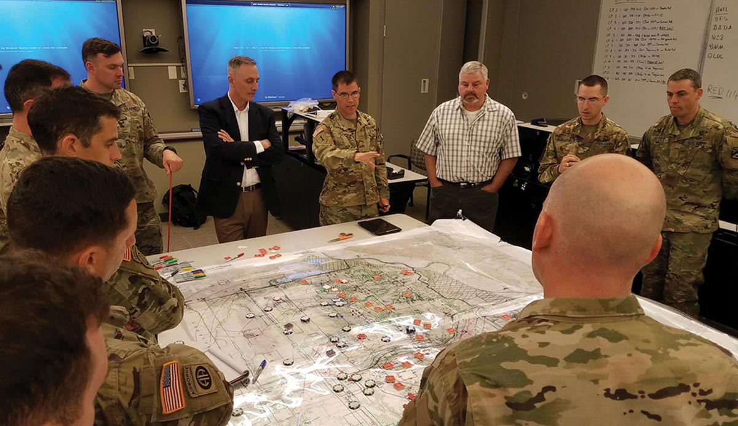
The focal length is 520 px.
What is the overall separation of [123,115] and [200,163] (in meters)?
2.27

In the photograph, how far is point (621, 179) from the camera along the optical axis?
3.17ft

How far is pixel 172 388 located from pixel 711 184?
2990 mm

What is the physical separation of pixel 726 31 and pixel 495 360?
13.3ft

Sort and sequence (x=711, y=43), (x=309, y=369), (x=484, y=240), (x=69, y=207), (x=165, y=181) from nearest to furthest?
(x=69, y=207), (x=309, y=369), (x=484, y=240), (x=711, y=43), (x=165, y=181)

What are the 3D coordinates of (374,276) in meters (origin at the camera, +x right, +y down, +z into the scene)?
(0.02, 0.26, 2.13)

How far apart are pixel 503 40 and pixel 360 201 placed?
12.1ft

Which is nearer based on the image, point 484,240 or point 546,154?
point 484,240

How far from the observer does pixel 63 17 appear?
4207mm

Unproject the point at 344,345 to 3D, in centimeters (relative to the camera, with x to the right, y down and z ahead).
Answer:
(-8, 42, 166)

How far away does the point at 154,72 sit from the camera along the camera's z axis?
4707mm

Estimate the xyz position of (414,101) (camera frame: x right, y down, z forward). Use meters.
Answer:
(0.51, -1.25, 5.87)

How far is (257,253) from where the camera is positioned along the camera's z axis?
2.30 m

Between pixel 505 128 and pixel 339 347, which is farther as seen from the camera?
pixel 505 128

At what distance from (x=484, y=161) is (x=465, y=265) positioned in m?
1.20

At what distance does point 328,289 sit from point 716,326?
7.67 feet

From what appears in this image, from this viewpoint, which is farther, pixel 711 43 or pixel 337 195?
pixel 711 43

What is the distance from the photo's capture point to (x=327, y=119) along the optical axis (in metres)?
3.09

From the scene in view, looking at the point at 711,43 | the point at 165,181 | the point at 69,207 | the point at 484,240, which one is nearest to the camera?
the point at 69,207

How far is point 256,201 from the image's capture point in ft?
10.5

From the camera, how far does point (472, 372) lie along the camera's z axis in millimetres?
904

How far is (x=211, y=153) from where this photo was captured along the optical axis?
3014 mm

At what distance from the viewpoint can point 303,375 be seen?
1506 mm
